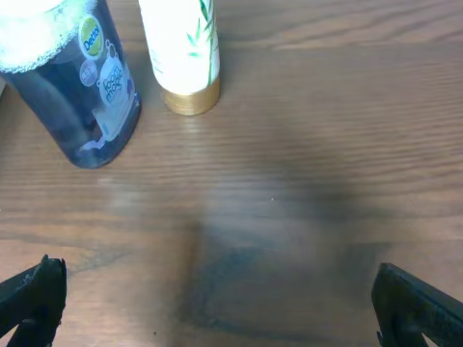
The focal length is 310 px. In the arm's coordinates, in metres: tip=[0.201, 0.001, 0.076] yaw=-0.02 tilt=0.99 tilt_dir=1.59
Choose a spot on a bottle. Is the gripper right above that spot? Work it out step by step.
Bottle: pixel (50, 47)
Going straight down, the gripper lands at: (229, 322)
Offset right in the image ≈ -0.081 m
Offset up in the image ≈ 0.110 m
Image right, in the arm's axes = (cos(yaw), sin(yaw)) = (cos(-0.02), sin(-0.02)) = (1.000, -0.020)
Image up, in the arm's axes = (-sin(yaw), cos(yaw)) = (0.020, 1.000)
Move = offset right × image right + offset up × image up = -0.081 × (1.000, -0.020) + 0.110 × (0.020, 1.000) = (-0.079, 0.112) m
New position = tip + move = (0.201, 0.001) + (-0.079, 0.112) = (0.122, 0.113) m
Length of the move = √((-0.079)² + 0.112²) = 0.137 m
Lined up (within 0.02 m)? 0.137 ≥ 0.02, so no
